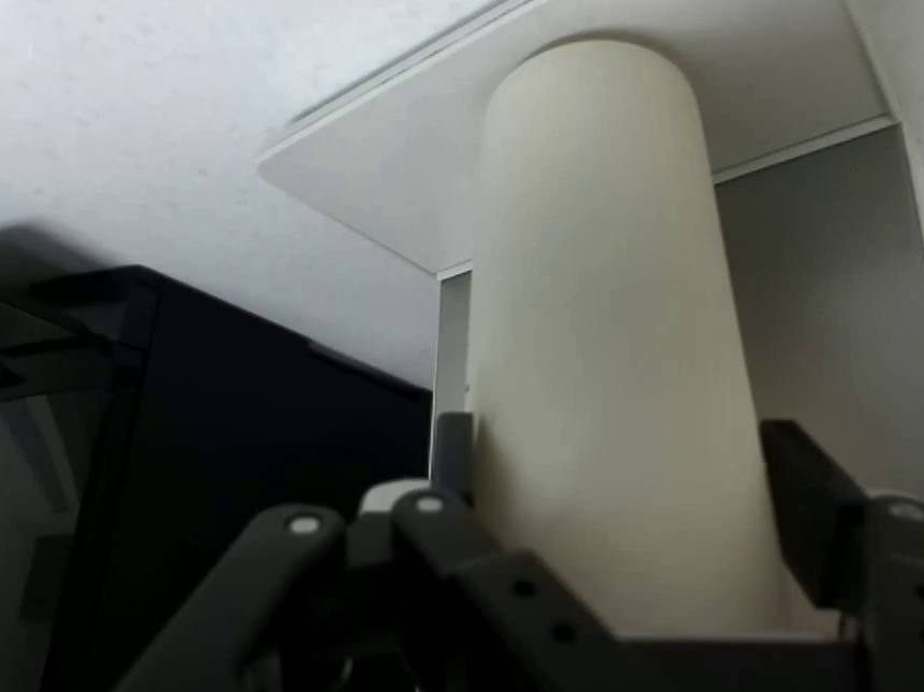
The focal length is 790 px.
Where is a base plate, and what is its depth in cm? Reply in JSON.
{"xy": [388, 164], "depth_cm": 25.7}
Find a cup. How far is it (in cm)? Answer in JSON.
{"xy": [608, 272], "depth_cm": 16.2}
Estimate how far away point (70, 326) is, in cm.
35.3
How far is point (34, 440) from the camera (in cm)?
35.6
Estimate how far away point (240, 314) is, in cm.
41.5
